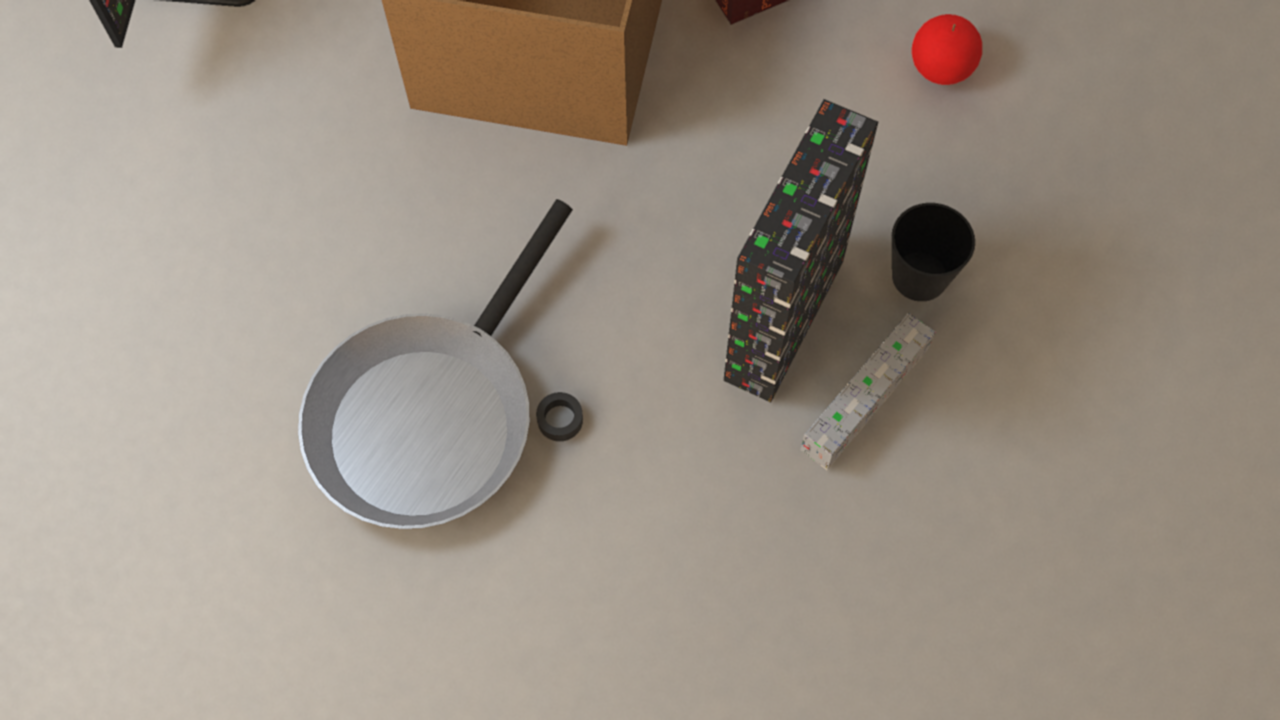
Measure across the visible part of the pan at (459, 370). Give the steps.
Physical span ≈ 19.5 cm
Endpoints: (422, 313), (518, 460)
Span in pixels = sqrt((518 - 422)^2 + (460 - 313)^2) = 176 px
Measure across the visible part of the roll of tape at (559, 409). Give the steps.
Physical span ≈ 5.4 cm
Endpoints: (559, 392), (559, 441)
Span in pixels = 441 - 392 = 49 px
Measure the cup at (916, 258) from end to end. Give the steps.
Physical span ≈ 10.3 cm
Endpoints: (894, 285), (957, 211)
Span in pixels = sqrt((957 - 894)^2 + (285 - 211)^2) = 97 px
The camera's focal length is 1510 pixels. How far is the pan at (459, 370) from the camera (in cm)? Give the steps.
Distance from the camera = focal length * physical span / span in pixels = 1510 * 19.5 / 176 = 167.3 cm
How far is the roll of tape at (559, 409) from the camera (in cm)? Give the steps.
Distance from the camera = focal length * physical span / span in pixels = 1510 * 5.4 / 49 = 166.4 cm
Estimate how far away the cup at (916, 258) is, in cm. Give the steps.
Distance from the camera = focal length * physical span / span in pixels = 1510 * 10.3 / 97 = 160.3 cm
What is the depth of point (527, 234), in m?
1.705
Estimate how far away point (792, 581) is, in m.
1.542
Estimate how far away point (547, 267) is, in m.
1.688
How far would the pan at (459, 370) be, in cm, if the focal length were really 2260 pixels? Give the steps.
Distance from the camera = focal length * physical span / span in pixels = 2260 * 19.5 / 176 = 250.4 cm
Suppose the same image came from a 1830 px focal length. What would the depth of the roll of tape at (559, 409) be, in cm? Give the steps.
Distance from the camera = focal length * physical span / span in pixels = 1830 * 5.4 / 49 = 201.7 cm
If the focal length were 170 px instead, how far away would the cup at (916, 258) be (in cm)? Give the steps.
Distance from the camera = focal length * physical span / span in pixels = 170 * 10.3 / 97 = 18.1 cm
